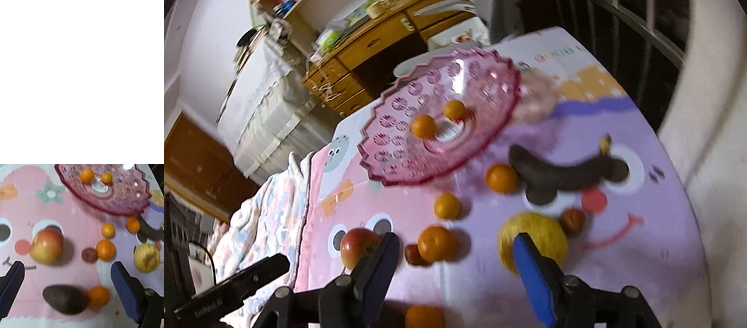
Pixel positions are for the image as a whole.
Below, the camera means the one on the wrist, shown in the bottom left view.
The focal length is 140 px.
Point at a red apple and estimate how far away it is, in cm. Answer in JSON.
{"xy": [47, 246], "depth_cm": 22.6}
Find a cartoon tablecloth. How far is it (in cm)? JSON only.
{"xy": [26, 200], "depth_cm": 32.2}
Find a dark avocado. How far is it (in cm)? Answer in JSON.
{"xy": [65, 299], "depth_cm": 20.9}
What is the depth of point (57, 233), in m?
0.244
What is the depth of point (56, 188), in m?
0.354
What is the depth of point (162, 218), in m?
0.401
